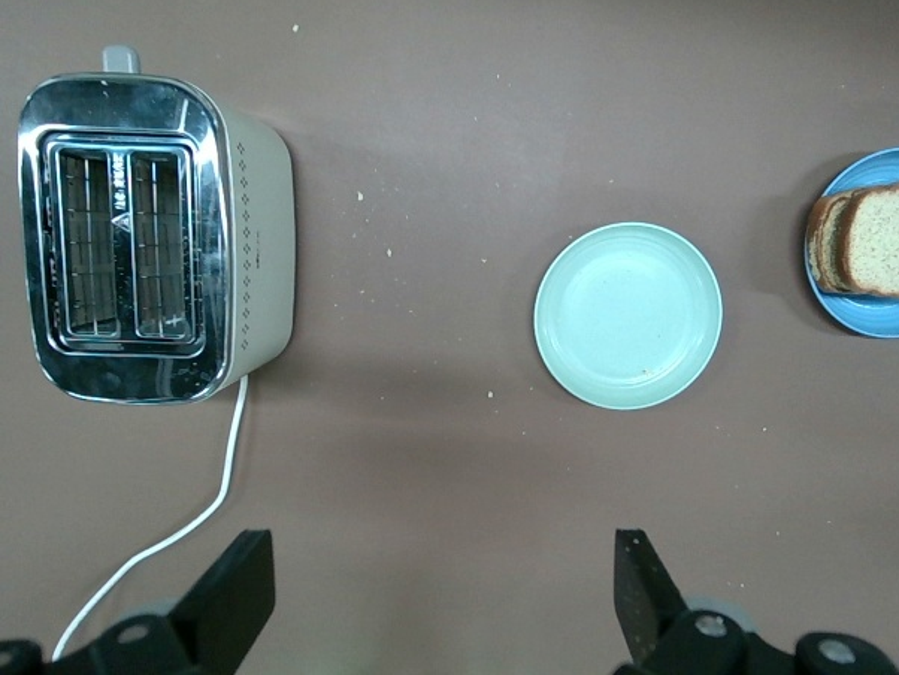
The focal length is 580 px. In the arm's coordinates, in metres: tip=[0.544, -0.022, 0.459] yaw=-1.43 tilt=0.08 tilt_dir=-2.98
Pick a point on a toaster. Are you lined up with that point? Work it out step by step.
Toaster: pixel (157, 208)
Spot straight below the gripper: (472, 308)
Gap right in the image: about -0.239 m
Gap up in the image: about 0.107 m
Image right, in the arm's axes = (cos(yaw), sin(yaw)) = (cos(-1.43), sin(-1.43)) = (0.140, -0.990)
Image up, in the arm's axes = (-sin(yaw), cos(yaw)) = (0.990, 0.140)
Move = gap right * image right + gap up * image up = -0.239 * (0.140, -0.990) + 0.107 * (0.990, 0.140) = (0.072, 0.252) m
New position = tip + move = (0.544, -0.022) + (0.072, 0.252) = (0.616, 0.230) m
Distance to move = sqrt(0.072^2 + 0.252^2) = 0.262 m
Lined up (within 0.02 m)? 0.262 >= 0.02, so no
